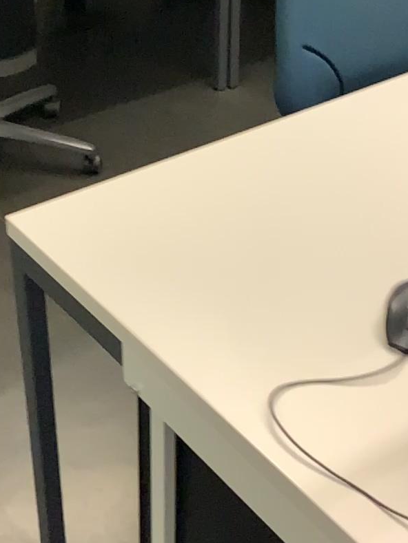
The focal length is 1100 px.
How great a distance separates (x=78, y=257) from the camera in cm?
128

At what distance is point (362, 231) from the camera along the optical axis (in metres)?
1.32

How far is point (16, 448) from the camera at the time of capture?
206 cm

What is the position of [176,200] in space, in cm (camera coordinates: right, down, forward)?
(-3, -9, 138)

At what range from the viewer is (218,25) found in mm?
3121

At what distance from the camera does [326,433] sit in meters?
1.04

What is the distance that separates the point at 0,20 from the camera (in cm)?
253

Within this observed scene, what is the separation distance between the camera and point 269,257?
50.3 inches

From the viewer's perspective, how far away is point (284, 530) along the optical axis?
1035 millimetres

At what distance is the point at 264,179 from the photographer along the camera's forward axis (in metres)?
1.42
